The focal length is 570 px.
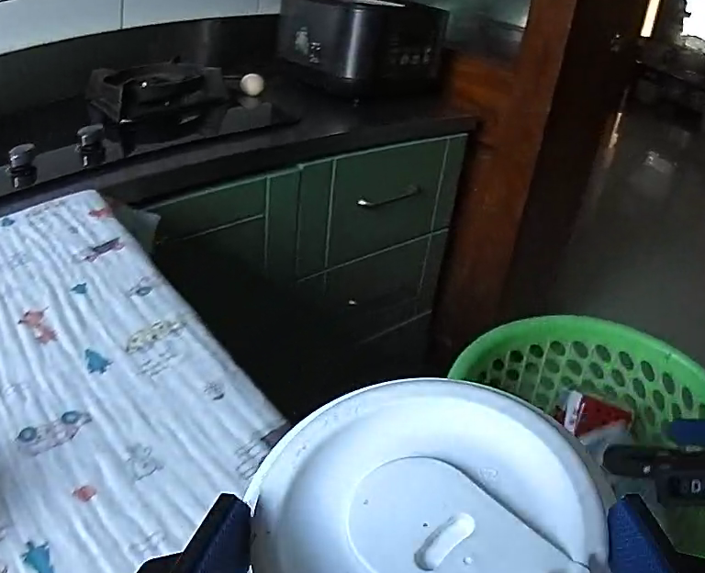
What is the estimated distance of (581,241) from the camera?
2.391m

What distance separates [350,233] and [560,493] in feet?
2.923

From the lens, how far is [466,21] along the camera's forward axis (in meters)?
1.117

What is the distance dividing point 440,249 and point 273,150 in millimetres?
506

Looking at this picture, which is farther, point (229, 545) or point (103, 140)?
point (103, 140)

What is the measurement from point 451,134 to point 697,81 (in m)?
4.926

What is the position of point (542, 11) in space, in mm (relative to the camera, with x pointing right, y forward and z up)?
(327, 915, 517)

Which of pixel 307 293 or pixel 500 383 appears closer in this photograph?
pixel 500 383

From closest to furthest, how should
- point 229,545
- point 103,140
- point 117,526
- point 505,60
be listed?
point 229,545 → point 117,526 → point 103,140 → point 505,60

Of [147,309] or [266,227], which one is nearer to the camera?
[147,309]

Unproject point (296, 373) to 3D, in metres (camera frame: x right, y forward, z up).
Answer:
(-0.110, 1.081, -0.165)

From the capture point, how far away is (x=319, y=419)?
0.130 metres

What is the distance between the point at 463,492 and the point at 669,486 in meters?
0.183

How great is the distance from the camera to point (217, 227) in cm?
79.8

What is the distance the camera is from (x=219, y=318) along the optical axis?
883 millimetres

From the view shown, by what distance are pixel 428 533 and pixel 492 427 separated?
0.097 ft

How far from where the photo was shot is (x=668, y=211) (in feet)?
9.552

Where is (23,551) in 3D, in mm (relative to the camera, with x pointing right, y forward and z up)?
(-182, 242, -132)

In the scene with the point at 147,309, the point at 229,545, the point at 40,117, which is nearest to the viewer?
the point at 229,545

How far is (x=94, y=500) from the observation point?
0.909ft

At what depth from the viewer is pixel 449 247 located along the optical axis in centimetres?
126.1

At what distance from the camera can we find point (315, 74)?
101.9 centimetres

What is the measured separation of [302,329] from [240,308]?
160 mm
